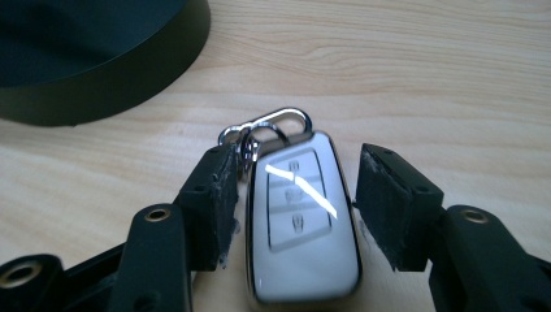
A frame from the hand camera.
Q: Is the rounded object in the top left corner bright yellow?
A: No, the rounded object in the top left corner is dark, close to black.
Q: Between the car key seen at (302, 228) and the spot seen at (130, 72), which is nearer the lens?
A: The car key
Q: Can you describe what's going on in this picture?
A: A key fob with a pale front and metal rings attached lies on a light wood-grain surface between two black gripper fingers. Part of a dark, rounded object shows in the top left corner.
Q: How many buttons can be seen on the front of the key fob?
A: There are three buttons on the front of the key fob.
